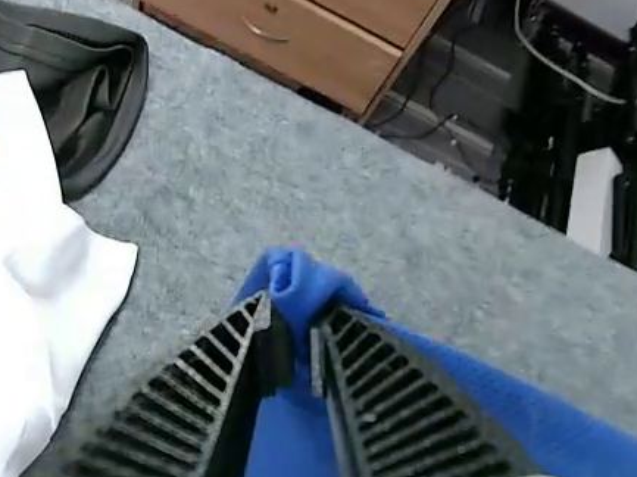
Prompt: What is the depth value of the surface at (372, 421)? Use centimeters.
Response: 9.6 centimeters

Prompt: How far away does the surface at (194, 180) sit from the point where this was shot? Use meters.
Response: 0.365 meters

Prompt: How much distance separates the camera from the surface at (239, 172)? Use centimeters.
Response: 37.6 centimeters

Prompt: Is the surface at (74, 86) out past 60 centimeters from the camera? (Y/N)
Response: N

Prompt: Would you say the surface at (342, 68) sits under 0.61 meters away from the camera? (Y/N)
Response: N

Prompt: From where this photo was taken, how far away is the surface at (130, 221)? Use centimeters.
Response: 34.5 centimeters

